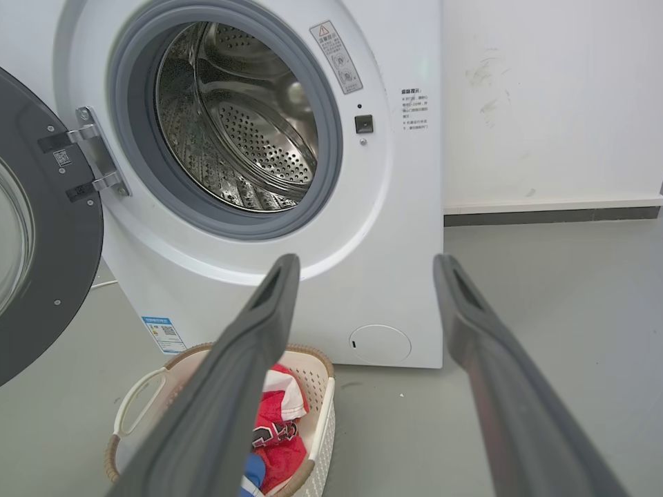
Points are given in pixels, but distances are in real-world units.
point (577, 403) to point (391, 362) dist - 33 cm
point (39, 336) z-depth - 51 cm
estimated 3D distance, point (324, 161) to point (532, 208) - 83 cm
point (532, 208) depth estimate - 101 cm
